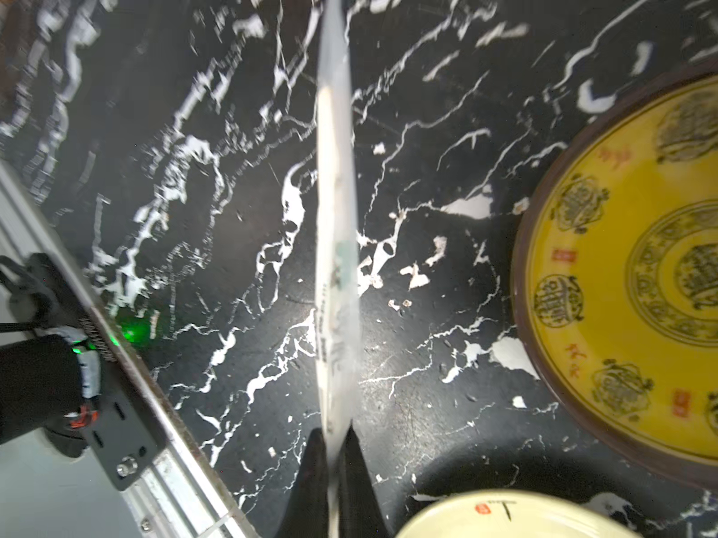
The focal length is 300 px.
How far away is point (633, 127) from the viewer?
12.8 cm

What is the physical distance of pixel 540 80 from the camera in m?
0.143

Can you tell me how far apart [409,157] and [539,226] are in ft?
0.223

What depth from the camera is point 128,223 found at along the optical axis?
21.7cm

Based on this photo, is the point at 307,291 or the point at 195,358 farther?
the point at 195,358

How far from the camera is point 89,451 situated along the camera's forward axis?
0.807 ft

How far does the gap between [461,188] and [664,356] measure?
10.7cm

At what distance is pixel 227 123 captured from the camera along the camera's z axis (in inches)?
7.39

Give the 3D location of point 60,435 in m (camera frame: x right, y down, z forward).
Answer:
(-0.267, 0.139, 0.248)

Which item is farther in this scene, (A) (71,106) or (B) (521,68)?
(A) (71,106)

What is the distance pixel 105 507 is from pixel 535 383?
14.02 inches

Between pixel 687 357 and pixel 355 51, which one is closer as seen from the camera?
pixel 687 357

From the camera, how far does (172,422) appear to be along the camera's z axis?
22.2cm

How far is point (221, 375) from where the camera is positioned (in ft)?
0.673

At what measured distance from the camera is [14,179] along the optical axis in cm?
24.9

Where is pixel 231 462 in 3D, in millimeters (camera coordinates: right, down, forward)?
(-92, 129, 208)
